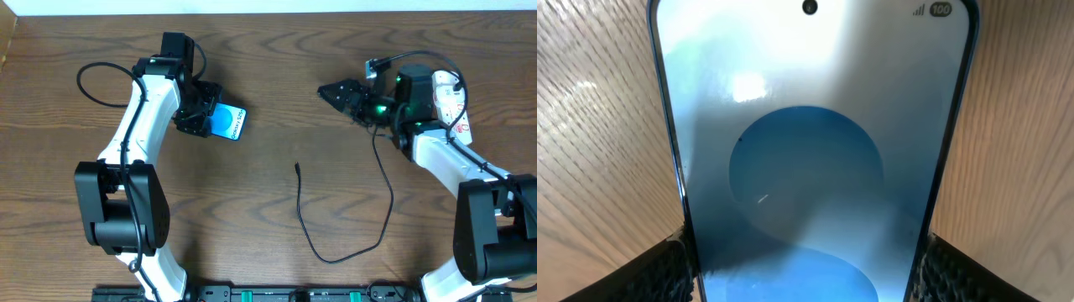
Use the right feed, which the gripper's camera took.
(1) From the tips of the fingers, how far is it to the phone located at (809, 168)?
Solution: Distance from the fingertips to the phone located at (809, 168): 3.4 cm.
